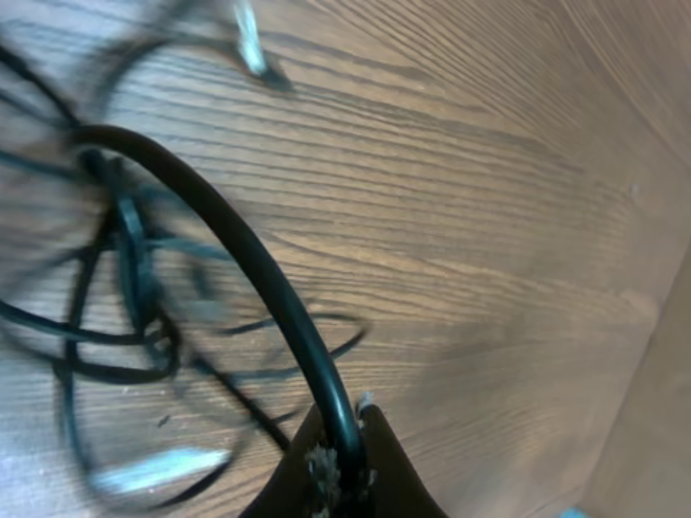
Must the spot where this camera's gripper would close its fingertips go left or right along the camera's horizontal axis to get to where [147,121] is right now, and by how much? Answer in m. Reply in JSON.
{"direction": "left", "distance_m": 0.088}

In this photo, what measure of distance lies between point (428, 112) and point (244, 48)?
13.6cm

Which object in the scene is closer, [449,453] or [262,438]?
[262,438]

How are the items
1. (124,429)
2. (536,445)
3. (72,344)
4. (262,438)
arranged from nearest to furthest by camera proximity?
(72,344) < (124,429) < (262,438) < (536,445)

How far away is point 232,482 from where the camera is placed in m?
0.308

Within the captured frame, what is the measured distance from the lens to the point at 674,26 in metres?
0.500

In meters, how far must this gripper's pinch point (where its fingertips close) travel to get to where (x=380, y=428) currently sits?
0.018

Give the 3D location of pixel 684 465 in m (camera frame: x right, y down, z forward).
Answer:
(0.587, 0.357, 0.789)

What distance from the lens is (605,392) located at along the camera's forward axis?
0.769m

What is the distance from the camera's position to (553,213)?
0.463 metres

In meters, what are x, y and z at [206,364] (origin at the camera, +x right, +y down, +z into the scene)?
(-0.079, 0.060, 0.266)

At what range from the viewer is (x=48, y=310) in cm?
20.6

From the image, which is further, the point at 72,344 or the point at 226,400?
the point at 226,400

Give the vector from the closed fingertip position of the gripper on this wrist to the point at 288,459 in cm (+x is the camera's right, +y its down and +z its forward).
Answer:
(-0.9, -0.5, -2.7)

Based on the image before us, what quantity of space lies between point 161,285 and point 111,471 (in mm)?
107

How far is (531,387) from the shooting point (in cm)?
56.7

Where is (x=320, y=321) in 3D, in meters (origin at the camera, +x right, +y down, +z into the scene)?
(-0.016, 0.041, 0.310)

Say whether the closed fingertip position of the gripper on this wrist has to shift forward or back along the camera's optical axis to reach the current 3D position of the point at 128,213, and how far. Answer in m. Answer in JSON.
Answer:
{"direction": "forward", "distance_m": 0.119}

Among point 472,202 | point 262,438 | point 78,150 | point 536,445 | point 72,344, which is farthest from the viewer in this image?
point 536,445

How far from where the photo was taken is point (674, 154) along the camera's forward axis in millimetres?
623

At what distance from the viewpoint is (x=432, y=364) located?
41.2cm

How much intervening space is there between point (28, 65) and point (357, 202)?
18.0 cm

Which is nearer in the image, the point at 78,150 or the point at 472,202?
the point at 78,150

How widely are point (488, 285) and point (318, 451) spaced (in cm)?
38.4

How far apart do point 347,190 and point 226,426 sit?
6.46 inches

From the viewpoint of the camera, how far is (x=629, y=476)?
2.786 ft

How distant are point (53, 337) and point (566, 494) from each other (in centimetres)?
89.2
